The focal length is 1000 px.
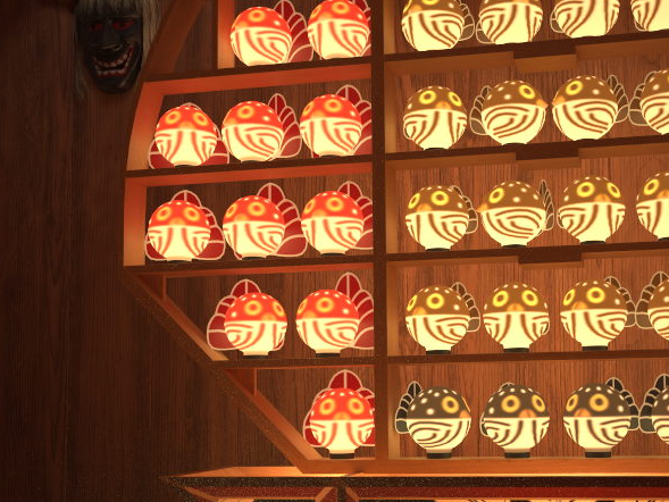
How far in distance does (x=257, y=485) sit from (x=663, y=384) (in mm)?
874

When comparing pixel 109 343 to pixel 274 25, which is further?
pixel 109 343

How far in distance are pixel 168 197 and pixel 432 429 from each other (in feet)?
4.27

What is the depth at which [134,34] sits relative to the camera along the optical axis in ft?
10.2

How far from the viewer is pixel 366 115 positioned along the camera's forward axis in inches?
91.9

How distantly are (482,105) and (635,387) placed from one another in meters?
0.89

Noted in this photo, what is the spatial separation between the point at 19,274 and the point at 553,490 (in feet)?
6.28

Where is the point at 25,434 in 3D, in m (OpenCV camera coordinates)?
(-0.91, 0.55, 3.07)

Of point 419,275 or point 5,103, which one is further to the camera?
point 5,103

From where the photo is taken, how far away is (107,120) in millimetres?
3135

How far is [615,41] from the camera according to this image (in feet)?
6.82

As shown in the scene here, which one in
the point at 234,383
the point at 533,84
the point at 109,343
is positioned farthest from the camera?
the point at 109,343

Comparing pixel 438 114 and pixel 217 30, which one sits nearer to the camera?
pixel 438 114

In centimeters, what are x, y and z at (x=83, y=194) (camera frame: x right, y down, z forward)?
(-75, -16, 312)

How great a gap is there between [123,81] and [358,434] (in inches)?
57.8

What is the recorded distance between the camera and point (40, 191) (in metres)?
3.17

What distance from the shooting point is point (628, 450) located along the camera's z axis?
8.33ft

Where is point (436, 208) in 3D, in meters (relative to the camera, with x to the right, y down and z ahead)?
(0.22, -0.09, 2.13)

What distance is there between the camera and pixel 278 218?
2289 millimetres

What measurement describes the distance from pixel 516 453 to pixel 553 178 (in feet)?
3.05

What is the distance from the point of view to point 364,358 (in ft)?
7.04

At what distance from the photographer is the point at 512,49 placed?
2.14m

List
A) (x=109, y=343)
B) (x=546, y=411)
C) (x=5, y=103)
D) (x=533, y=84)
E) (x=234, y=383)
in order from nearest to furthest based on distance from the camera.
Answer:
(x=546, y=411) < (x=234, y=383) < (x=533, y=84) < (x=109, y=343) < (x=5, y=103)
